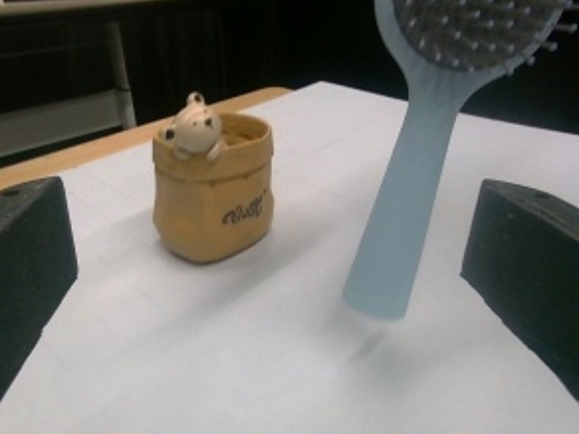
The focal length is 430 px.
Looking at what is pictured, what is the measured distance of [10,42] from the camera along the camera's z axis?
1.453 metres

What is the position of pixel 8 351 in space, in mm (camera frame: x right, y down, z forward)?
(-46, 22, 67)

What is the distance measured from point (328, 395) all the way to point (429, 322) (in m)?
0.079

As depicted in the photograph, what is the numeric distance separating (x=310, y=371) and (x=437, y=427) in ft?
0.195

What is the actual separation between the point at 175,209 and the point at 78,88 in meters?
1.691

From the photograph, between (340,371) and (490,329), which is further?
(490,329)

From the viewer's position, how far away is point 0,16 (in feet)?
2.919

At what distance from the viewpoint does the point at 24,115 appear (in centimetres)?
152.7

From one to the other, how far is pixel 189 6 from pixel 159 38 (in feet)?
2.296

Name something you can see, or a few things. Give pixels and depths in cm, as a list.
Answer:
- hairbrush (423,165): 19.6 cm
- bench (225,381): 20.3 cm
- tan pot (217,197): 25.7 cm

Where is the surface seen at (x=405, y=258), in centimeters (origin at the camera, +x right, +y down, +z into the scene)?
(5.3, 1.9, 20.4)

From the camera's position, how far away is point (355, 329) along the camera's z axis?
23.8cm

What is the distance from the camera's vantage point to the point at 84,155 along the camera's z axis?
472 mm

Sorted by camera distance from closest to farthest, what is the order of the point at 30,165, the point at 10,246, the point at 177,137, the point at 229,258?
the point at 10,246, the point at 177,137, the point at 229,258, the point at 30,165

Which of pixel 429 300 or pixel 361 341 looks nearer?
pixel 361 341

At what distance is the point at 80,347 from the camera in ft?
0.703

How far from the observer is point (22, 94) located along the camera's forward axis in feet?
5.065

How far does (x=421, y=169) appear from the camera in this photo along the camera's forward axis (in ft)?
0.643
